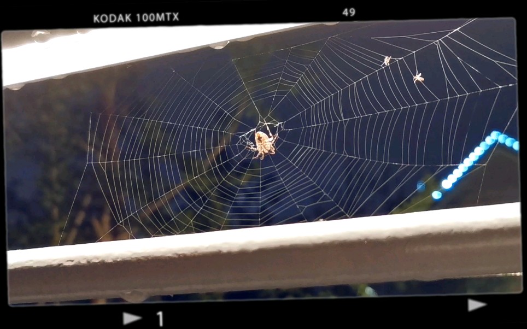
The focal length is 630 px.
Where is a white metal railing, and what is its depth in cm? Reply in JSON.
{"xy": [279, 256], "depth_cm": 38.5}
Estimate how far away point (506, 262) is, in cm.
37.3
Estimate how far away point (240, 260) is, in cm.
38.5
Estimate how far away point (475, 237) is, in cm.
37.2
